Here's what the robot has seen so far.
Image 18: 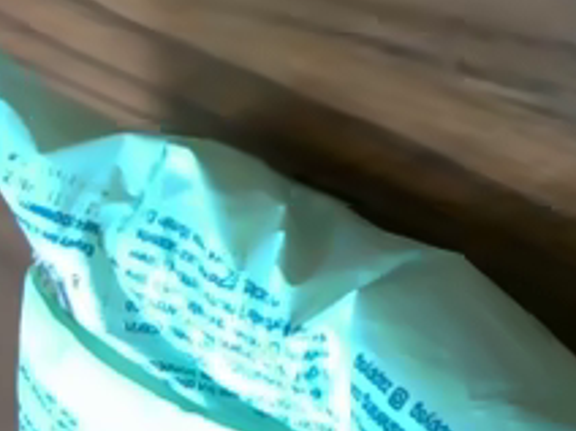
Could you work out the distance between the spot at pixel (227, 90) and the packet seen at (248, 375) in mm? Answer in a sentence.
The packet seen at (248, 375) lies at a distance from the spot at pixel (227, 90) of about 59 mm.

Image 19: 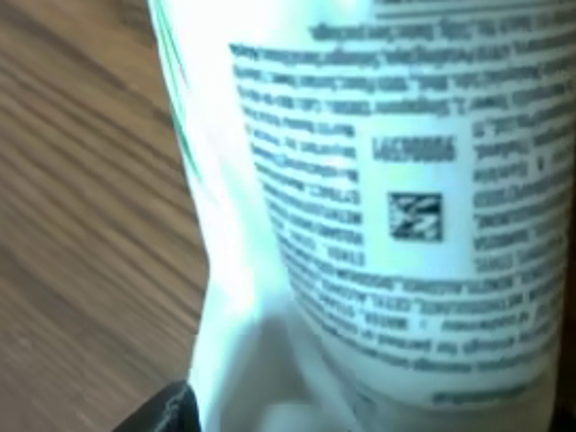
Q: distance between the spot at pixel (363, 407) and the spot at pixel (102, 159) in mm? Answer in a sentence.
The distance of the spot at pixel (363, 407) from the spot at pixel (102, 159) is about 85 mm.

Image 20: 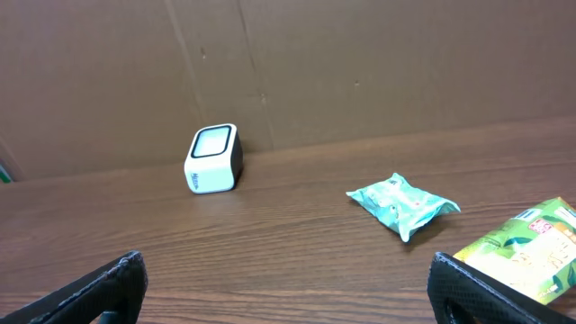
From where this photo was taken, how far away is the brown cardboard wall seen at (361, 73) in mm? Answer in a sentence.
The brown cardboard wall seen at (361, 73) is at a depth of 559 mm.

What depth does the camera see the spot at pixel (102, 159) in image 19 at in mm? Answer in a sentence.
The distance between the lens and the spot at pixel (102, 159) in image 19 is 144 mm.

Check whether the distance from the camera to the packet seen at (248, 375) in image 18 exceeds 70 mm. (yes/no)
yes

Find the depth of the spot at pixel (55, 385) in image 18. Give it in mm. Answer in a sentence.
Judging by eye, the spot at pixel (55, 385) in image 18 is 131 mm from the camera.

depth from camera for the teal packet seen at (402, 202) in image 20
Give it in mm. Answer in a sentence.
Seen from the camera, the teal packet seen at (402, 202) in image 20 lies at a depth of 359 mm.

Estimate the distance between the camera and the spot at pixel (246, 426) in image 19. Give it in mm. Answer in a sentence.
The spot at pixel (246, 426) in image 19 appears at a camera distance of 97 mm.

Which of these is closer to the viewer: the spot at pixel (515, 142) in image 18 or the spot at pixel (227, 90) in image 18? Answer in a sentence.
Of the spot at pixel (227, 90) in image 18 and the spot at pixel (515, 142) in image 18, the one nearer the lens is the spot at pixel (515, 142) in image 18.

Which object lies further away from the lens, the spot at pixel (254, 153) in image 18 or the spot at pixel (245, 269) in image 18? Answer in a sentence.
Of the spot at pixel (254, 153) in image 18 and the spot at pixel (245, 269) in image 18, the one sitting further away is the spot at pixel (254, 153) in image 18.

